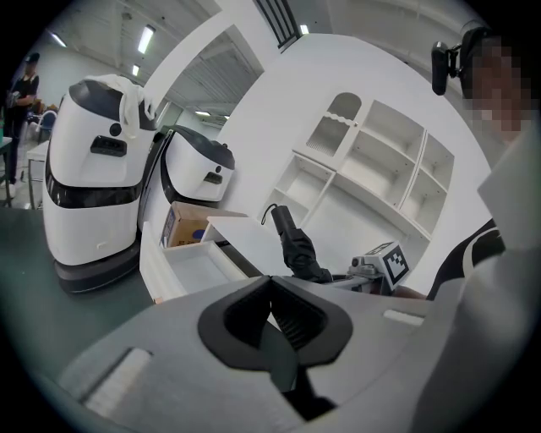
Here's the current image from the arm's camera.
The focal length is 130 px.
**Question:** Hey, which is nearer the camera, the umbrella located at (295, 245) or the spot at pixel (166, 149)?
**Answer:** umbrella located at (295, 245)

**Question:** Measure how much further back the spot at pixel (188, 167) is relative to the spot at pixel (281, 272). (in m) Number only.
**Answer:** 0.233

**Question:** Which is farther away in this picture, the spot at pixel (232, 100) or the drawer located at (199, 262)?
**Answer:** spot at pixel (232, 100)

**Question:** Determine the distance from the umbrella located at (295, 245) to the spot at pixel (188, 167). (in m) Number only.
**Answer:** 0.809

**Question:** Is distance camera to the spot at pixel (277, 155) smaller than 2 m? (Y/N)
**Answer:** Y

**Question:** I'm trying to tell which is farther from the camera, the spot at pixel (256, 167) or the spot at pixel (222, 114).
**Answer:** spot at pixel (222, 114)

